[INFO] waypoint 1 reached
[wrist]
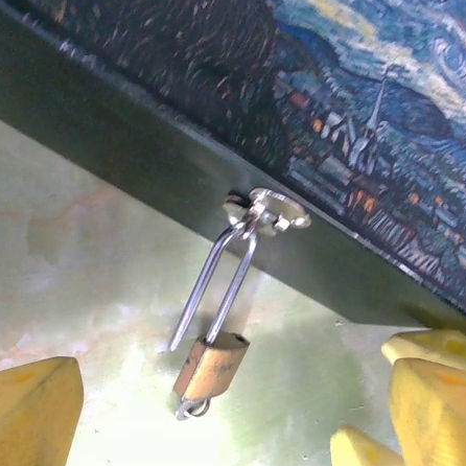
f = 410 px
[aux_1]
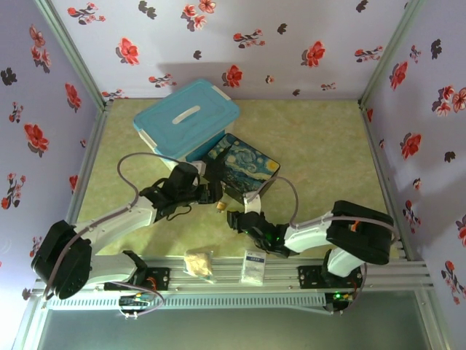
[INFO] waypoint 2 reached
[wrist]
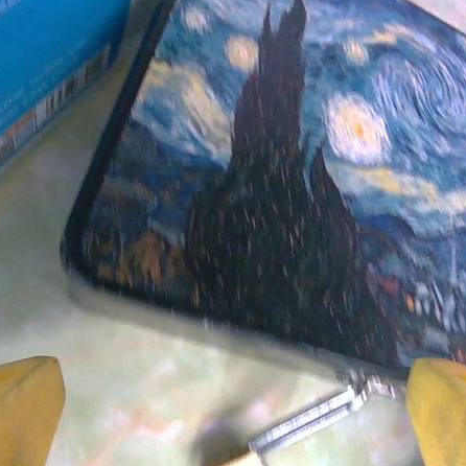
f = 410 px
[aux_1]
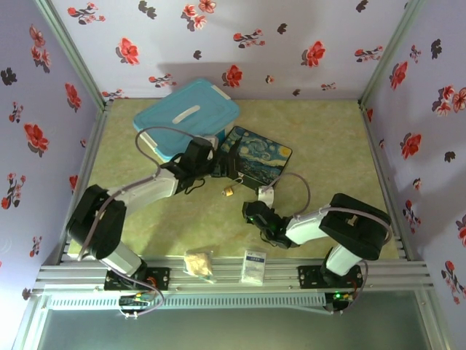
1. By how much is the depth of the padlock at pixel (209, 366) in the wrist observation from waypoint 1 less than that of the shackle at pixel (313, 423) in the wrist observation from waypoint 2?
43 millimetres.
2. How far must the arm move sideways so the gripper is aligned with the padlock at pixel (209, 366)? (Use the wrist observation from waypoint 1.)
10 millimetres to the left.
